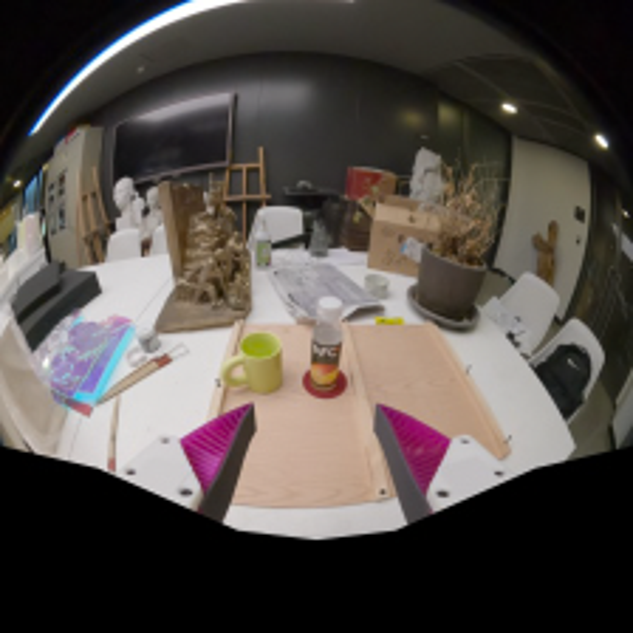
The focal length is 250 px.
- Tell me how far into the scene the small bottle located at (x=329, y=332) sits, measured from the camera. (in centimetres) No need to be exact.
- Around 39 cm.
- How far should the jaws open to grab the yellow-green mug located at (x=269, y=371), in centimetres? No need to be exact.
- Around 10 cm.
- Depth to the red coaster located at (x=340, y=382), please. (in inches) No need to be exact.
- Around 19 in.
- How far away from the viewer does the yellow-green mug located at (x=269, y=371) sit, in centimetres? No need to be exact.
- Around 43 cm.
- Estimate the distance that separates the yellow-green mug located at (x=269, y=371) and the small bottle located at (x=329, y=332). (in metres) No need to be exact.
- Around 0.13 m.
